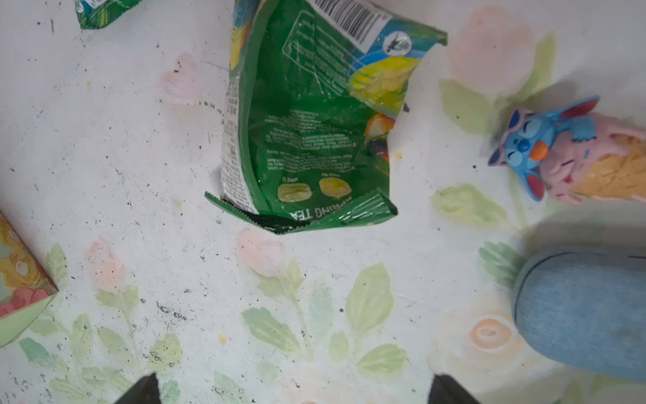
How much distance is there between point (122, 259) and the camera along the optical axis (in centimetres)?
26.4

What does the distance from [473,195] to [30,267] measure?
385 mm

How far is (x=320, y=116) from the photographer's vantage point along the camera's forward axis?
0.18 metres

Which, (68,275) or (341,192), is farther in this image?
(68,275)

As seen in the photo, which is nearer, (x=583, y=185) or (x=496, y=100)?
(x=583, y=185)

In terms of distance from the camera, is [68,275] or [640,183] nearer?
[640,183]

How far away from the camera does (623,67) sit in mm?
176

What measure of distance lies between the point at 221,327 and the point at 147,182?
128mm

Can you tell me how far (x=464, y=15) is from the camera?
18.4 cm

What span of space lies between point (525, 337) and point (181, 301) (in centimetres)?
24.8

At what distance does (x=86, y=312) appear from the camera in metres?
0.29

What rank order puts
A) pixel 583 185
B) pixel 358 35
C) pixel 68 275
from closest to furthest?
pixel 358 35 < pixel 583 185 < pixel 68 275

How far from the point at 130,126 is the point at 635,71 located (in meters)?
0.32

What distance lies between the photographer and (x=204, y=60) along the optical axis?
217mm

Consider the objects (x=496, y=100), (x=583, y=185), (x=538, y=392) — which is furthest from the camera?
(x=538, y=392)

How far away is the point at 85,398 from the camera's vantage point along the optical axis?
311 millimetres

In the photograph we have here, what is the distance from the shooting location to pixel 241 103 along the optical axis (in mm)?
150

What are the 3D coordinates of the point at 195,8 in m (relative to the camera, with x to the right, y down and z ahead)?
(-0.088, -0.123, 0.211)

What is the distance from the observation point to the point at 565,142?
162mm

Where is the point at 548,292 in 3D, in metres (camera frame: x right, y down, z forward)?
(0.117, 0.044, 0.174)

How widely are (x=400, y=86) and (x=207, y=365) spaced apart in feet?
0.85

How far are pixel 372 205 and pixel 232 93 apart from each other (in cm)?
9.2

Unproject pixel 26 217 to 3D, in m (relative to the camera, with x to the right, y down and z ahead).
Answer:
(-0.290, 0.014, 0.280)
